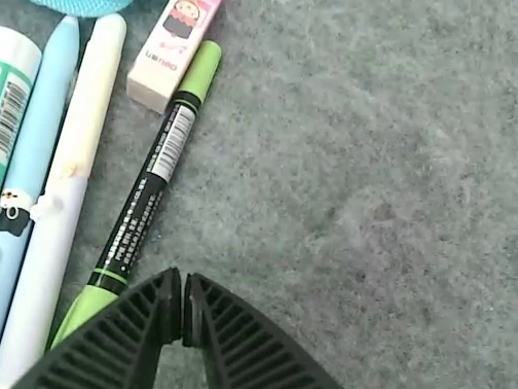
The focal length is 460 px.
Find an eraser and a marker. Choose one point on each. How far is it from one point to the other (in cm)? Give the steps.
Eraser: at (165, 56), depth ≈ 16.2 cm
Marker: at (57, 211), depth ≈ 14.3 cm
Gap across the image ≈ 6.2 cm
Depth gap = 16.2 - 14.3 = 1.9 cm
Distance = √(gap across the image² + depth gap²) = √(6.2² + 1.9²) = 6.5 cm
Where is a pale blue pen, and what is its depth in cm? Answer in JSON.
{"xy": [10, 226], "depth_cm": 13.7}
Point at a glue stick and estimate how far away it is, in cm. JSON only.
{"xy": [3, 62], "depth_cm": 14.4}
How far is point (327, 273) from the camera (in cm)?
16.5
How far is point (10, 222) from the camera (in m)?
0.137
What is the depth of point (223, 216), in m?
0.163
